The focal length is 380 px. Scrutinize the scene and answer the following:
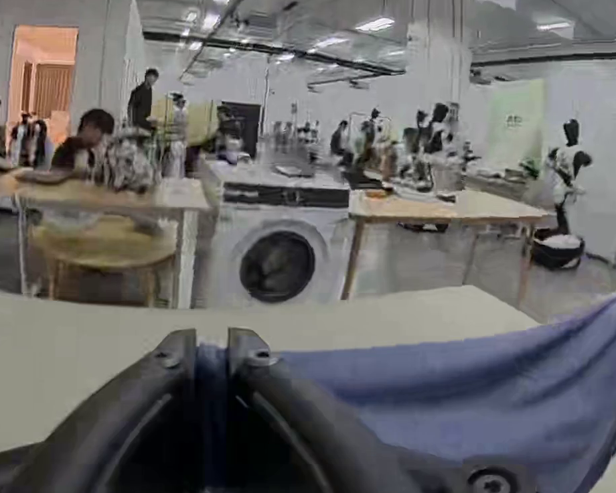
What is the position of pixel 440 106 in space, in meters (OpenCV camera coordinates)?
(1.723, -1.621, 4.422)

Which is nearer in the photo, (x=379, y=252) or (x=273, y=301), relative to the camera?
(x=273, y=301)

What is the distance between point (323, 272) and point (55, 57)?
18.869ft

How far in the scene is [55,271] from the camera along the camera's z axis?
4.988ft

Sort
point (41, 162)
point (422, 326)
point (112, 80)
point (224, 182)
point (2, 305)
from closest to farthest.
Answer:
point (2, 305) → point (422, 326) → point (224, 182) → point (41, 162) → point (112, 80)

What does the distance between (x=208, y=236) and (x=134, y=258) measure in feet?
1.18

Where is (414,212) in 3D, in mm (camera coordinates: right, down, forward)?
(551, -159, 1951)

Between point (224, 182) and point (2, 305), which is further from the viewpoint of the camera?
point (224, 182)

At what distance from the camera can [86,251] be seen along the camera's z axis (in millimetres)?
1545

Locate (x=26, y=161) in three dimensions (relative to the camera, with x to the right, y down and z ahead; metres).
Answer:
(-2.557, -0.702, 2.758)

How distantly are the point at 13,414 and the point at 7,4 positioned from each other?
6.74 meters

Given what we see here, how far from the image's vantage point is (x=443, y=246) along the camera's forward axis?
4258mm

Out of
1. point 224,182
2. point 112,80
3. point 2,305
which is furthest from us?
point 112,80

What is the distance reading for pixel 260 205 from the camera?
1.54m

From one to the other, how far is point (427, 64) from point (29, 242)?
6811 mm

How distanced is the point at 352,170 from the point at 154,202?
6169mm

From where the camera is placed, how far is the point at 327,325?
1.09m

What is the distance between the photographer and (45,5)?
163.10 inches

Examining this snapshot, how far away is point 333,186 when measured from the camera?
1667 millimetres

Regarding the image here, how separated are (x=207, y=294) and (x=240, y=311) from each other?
1.895 ft

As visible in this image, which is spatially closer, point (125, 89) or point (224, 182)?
point (224, 182)

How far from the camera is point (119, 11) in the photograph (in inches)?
186.29

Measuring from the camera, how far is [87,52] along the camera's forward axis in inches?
186.09
